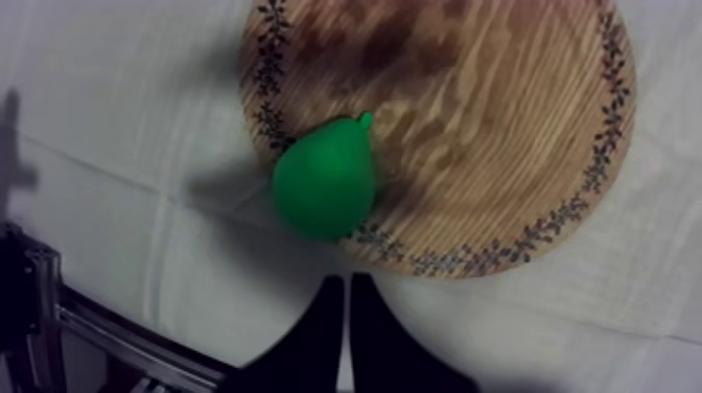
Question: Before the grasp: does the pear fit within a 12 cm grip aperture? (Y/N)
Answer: Y

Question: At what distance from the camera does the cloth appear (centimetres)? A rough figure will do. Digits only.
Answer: 29

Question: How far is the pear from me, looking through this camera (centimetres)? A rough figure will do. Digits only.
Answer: 24

